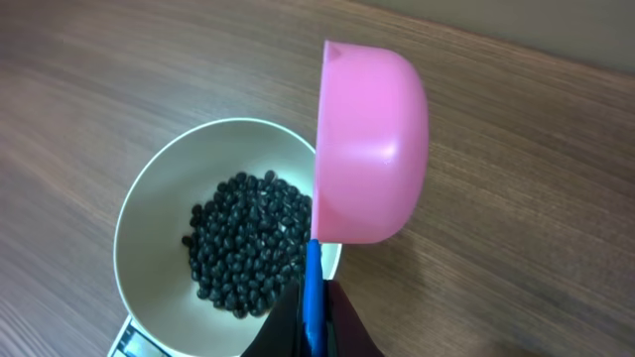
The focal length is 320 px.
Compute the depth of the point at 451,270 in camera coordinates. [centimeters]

28.0 centimeters or so.

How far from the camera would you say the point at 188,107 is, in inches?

15.4 inches, roughly.

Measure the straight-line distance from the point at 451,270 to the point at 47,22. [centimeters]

Somewhere around 66.5 centimeters.

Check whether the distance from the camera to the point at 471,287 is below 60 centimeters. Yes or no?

yes

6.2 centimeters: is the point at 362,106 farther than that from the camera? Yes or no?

yes

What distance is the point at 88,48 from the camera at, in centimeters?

Depth: 46.1 centimeters.

